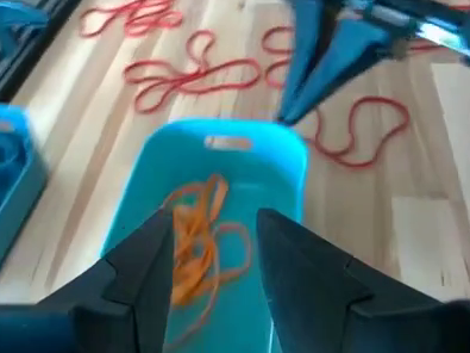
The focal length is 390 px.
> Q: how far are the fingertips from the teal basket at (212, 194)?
17 cm
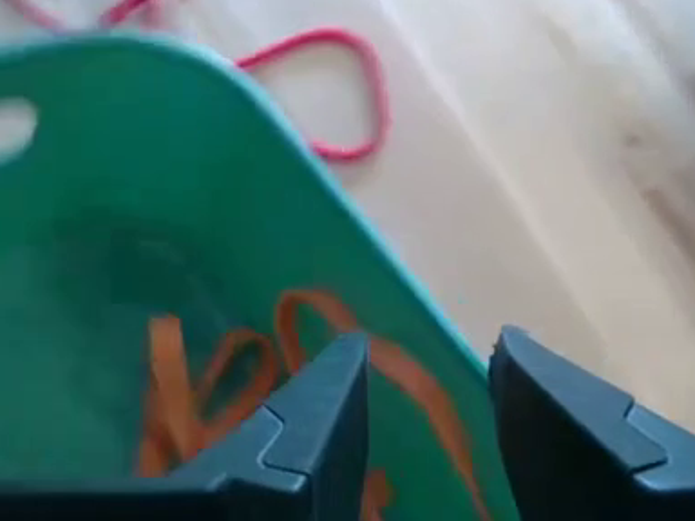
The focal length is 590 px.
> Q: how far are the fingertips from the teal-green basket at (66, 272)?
10 cm
